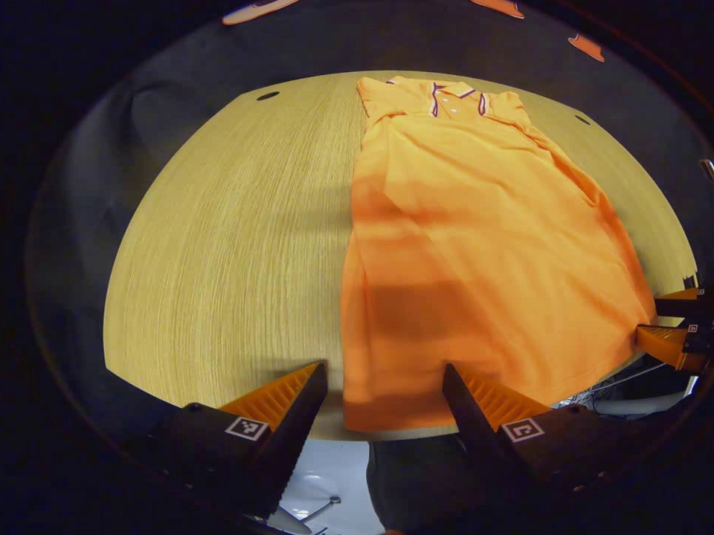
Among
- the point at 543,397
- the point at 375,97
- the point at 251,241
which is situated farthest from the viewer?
the point at 375,97

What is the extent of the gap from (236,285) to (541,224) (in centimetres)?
29.4

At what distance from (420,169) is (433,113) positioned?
0.497ft

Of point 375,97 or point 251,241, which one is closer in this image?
point 251,241

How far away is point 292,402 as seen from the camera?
0.10 m

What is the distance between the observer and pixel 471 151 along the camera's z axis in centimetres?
21.9

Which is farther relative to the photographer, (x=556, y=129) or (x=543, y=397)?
(x=556, y=129)

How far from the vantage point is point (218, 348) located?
6.84 inches

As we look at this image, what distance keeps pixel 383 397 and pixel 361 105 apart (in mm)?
427

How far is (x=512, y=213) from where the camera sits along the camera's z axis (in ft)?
0.59

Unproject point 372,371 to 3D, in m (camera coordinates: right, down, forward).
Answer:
(0.009, 0.083, 0.153)

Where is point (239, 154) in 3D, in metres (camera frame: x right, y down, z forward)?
(-0.177, -0.185, 0.281)

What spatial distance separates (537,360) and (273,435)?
0.19 m

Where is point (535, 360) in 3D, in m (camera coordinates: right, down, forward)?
(0.141, 0.085, 0.137)

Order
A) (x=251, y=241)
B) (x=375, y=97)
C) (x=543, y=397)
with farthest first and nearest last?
(x=375, y=97) → (x=251, y=241) → (x=543, y=397)

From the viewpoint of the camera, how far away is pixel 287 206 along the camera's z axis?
223mm

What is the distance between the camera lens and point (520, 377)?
0.442ft

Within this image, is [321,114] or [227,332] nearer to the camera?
[227,332]

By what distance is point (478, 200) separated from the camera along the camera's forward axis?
191mm

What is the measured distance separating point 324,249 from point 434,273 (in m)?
0.09

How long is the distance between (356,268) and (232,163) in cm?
26.2

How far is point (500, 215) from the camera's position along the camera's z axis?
183 mm

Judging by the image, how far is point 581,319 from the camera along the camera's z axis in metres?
0.14
